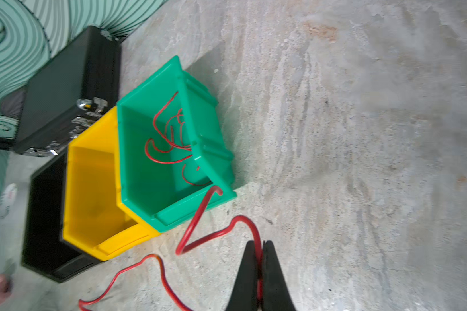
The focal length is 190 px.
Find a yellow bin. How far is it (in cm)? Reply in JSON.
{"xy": [104, 228], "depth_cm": 29.4}
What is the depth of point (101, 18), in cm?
46.7
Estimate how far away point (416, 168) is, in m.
0.183
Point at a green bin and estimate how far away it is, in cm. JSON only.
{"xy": [159, 196], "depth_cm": 25.9}
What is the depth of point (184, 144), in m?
0.306
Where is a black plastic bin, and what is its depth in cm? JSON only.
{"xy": [50, 257], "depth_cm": 31.7}
